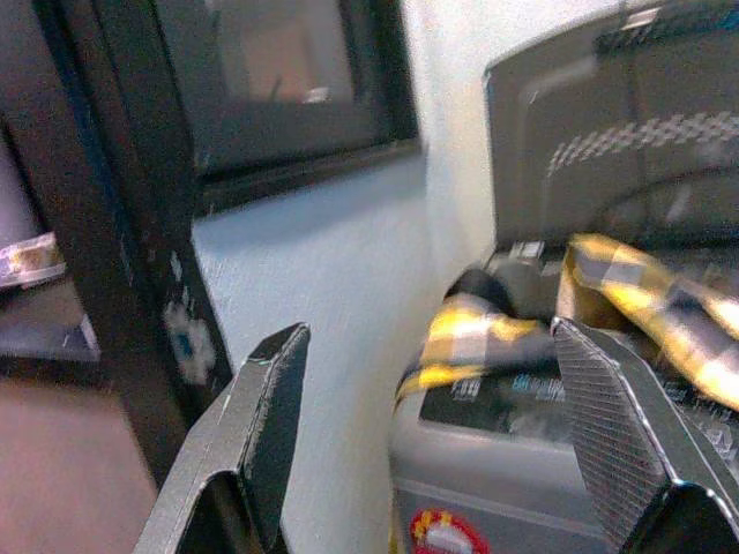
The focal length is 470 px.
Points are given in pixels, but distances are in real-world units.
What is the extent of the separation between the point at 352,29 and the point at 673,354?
0.612 meters

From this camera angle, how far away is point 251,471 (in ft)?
0.229

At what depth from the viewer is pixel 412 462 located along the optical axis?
0.399 meters

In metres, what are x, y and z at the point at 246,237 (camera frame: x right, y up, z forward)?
(-0.114, 0.035, 0.426)

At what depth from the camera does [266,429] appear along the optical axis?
0.077 m

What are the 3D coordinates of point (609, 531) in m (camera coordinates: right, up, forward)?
(0.042, -0.046, 0.084)

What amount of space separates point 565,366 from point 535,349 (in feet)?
1.051

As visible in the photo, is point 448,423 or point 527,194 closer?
point 448,423

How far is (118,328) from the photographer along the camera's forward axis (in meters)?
0.372

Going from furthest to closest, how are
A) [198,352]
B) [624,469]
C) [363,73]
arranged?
1. [363,73]
2. [198,352]
3. [624,469]

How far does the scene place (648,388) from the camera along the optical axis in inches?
3.10

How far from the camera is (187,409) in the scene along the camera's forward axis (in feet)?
1.276

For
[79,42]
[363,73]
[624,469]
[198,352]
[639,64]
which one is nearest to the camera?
[624,469]

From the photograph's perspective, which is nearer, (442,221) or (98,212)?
(98,212)

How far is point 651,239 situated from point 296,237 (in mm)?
437

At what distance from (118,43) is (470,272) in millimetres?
441

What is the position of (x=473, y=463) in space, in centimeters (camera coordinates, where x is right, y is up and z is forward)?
(8.0, -14.9, 37.1)

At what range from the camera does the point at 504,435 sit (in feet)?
1.206

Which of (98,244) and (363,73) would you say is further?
(363,73)

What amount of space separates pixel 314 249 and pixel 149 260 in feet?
0.696

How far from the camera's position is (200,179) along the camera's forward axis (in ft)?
1.249

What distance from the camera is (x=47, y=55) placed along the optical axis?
11.80 inches
